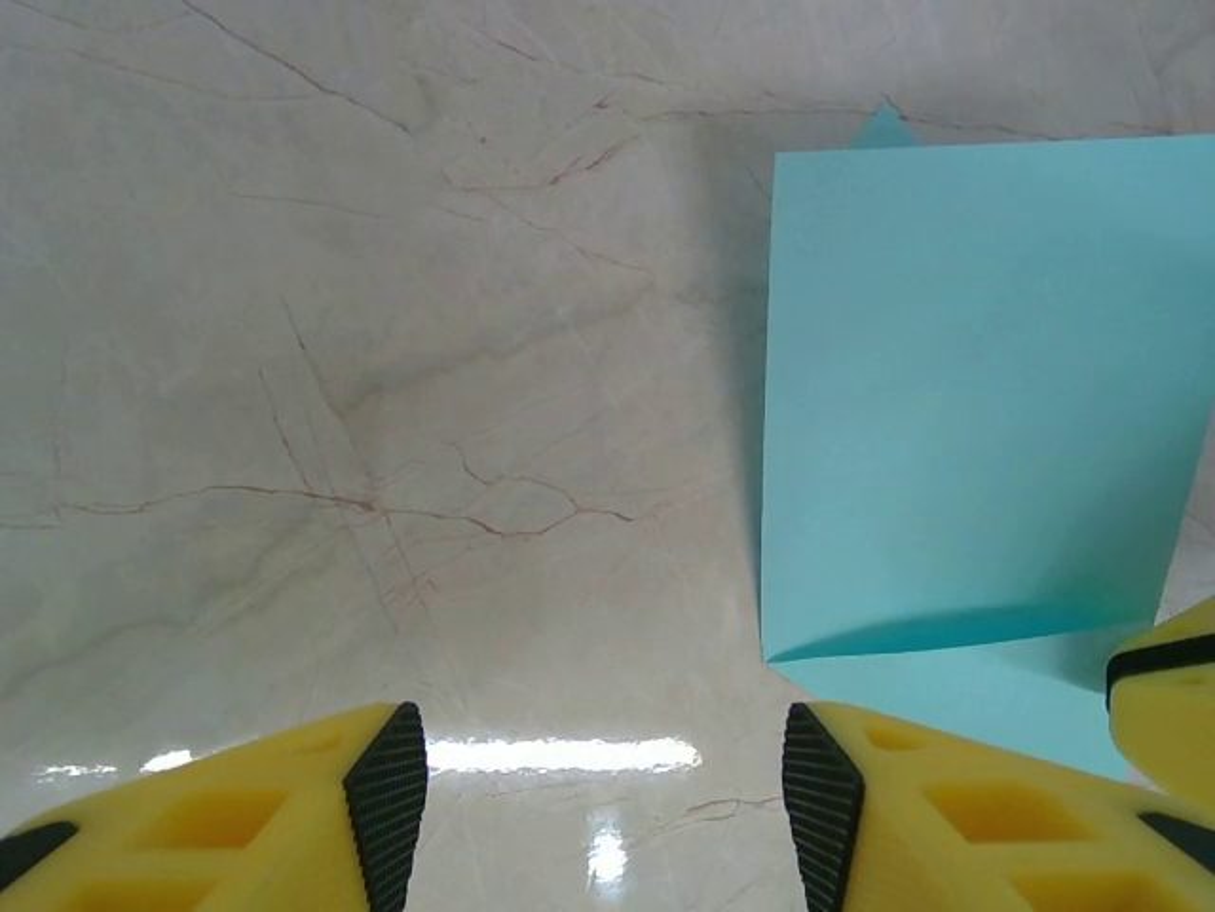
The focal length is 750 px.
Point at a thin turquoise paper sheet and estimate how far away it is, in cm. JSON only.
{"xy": [993, 312], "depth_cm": 14.8}
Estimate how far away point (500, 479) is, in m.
0.141
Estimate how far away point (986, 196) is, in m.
0.141
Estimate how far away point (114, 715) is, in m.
0.120
